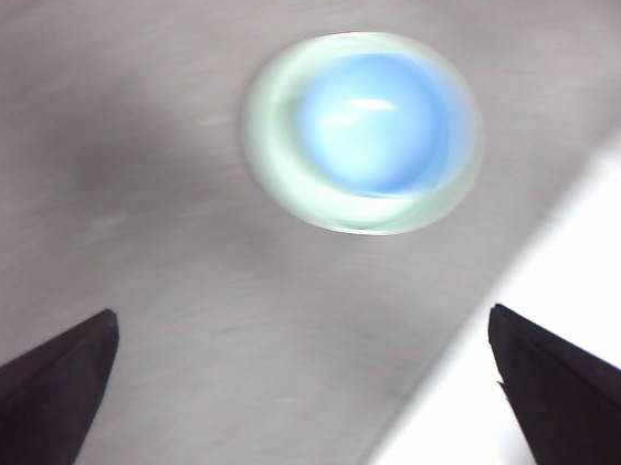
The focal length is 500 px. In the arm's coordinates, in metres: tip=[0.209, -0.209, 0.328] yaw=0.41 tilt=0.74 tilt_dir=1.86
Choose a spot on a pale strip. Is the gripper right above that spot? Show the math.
Pale strip: at (540, 310)
Going straight down, the gripper lands at: (267, 376)
Error right in the image ≈ 0.250 m
Error up in the image ≈ 0.058 m
Image right, in the arm's axes = (cos(yaw), sin(yaw)) = (cos(0.41), sin(0.41)) = (0.917, 0.399)
Image up, in the arm's axes = (-sin(yaw), cos(yaw)) = (-0.399, 0.917)
Move = error right × image right + error up × image up = 0.250 × (0.917, 0.399) + 0.058 × (-0.399, 0.917) = (0.206, 0.153) m
Goal = tip + move = (0.209, -0.209) + (0.206, 0.153) = (0.415, -0.056) m
Length of the move = √(0.206² + 0.153²) = 0.257 m
Lined up (within 0.02 m)? 0.257 ≥ 0.02, so no
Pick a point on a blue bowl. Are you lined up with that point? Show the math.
Blue bowl: at (376, 125)
Going straight down, the gripper lands at: (267, 376)
Error right in the image ≈ 0.099 m
Error up in the image ≈ 0.230 m
Image right, in the arm's axes = (cos(yaw), sin(yaw)) = (cos(0.41), sin(0.41)) = (0.917, 0.399)
Image up, in the arm's axes = (-sin(yaw), cos(yaw)) = (-0.399, 0.917)
Move = error right × image right + error up × image up = 0.099 × (0.917, 0.399) + 0.230 × (-0.399, 0.917) = (-0.001, 0.250) m
Goal = tip + move = (0.209, -0.209) + (-0.001, 0.250) = (0.208, 0.041) m
Length of the move = √((-0.001)² + 0.250²) = 0.250 m
Lined up (within 0.02 m)? 0.250 ≥ 0.02, so no
